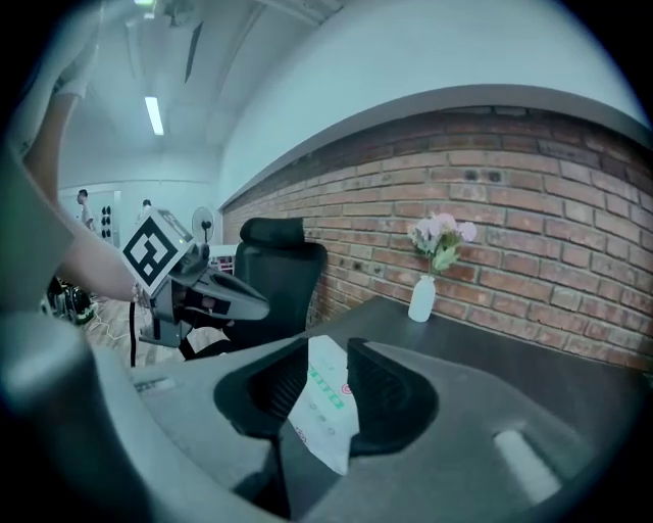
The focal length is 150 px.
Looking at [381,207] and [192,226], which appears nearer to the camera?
[381,207]

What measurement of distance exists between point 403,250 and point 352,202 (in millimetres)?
306

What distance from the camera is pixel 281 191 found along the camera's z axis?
1099mm

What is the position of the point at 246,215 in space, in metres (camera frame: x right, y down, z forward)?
(-1.059, -0.599, 1.799)

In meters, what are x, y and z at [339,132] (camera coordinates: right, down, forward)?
(0.045, -0.561, 0.554)

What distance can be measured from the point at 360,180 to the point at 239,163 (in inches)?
69.70

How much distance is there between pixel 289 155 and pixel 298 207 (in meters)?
0.325

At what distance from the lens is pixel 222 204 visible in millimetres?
2507

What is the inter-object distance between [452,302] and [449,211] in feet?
0.927

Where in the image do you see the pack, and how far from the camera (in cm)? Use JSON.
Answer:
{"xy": [324, 401], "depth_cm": 16.2}

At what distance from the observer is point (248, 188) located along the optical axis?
5.060ft

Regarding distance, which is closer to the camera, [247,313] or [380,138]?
[247,313]

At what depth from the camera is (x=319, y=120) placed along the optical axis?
0.551 meters

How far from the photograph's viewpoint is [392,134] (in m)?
0.475

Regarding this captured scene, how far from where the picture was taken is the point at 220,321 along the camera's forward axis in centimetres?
19.0

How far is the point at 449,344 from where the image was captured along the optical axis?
28.6cm

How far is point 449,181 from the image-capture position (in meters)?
0.375

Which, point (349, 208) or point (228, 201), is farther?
point (228, 201)
